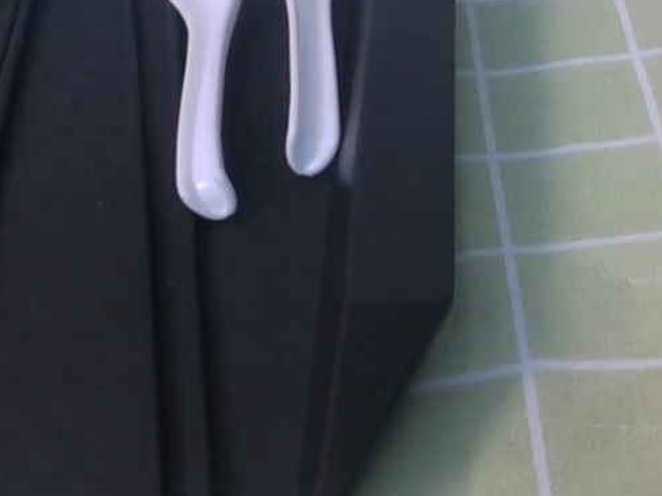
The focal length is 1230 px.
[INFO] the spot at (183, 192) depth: 0.359m
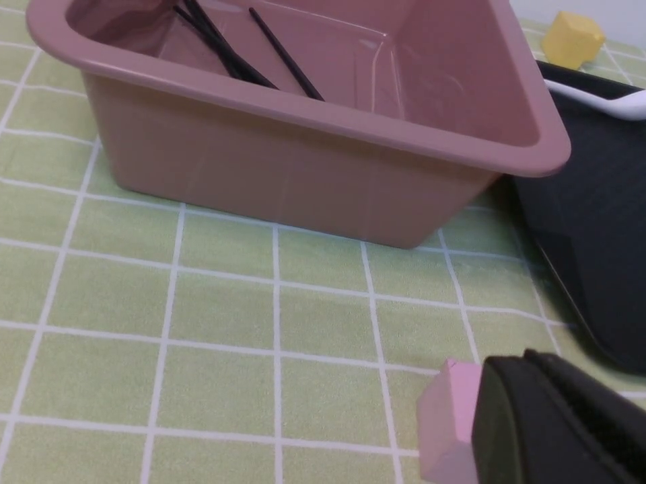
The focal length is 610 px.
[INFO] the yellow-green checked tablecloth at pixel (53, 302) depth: 0.241m
